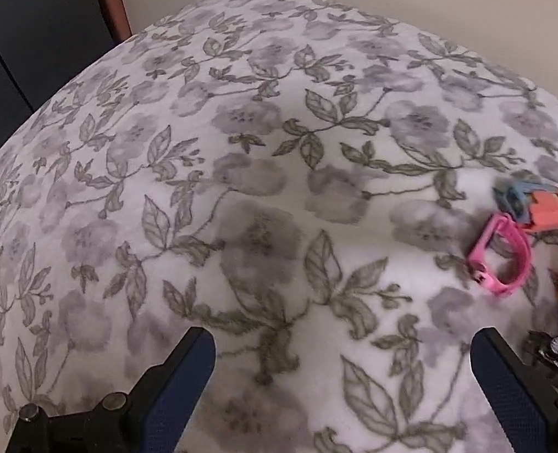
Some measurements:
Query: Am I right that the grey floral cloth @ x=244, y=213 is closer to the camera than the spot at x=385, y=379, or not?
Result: No
